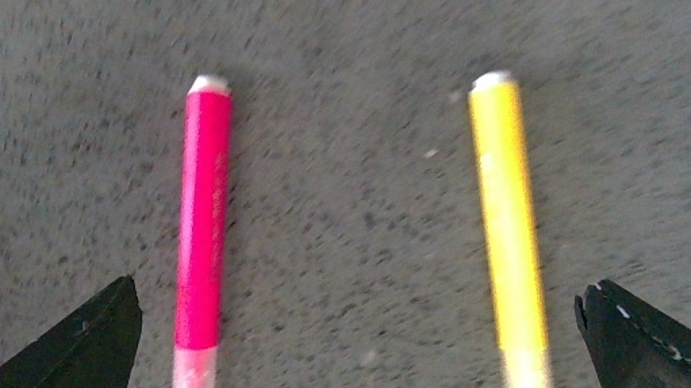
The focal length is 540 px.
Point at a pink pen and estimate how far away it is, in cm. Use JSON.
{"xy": [207, 103], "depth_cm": 19.7}
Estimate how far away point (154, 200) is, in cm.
20.5
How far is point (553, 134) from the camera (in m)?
0.20
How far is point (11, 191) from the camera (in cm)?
20.8
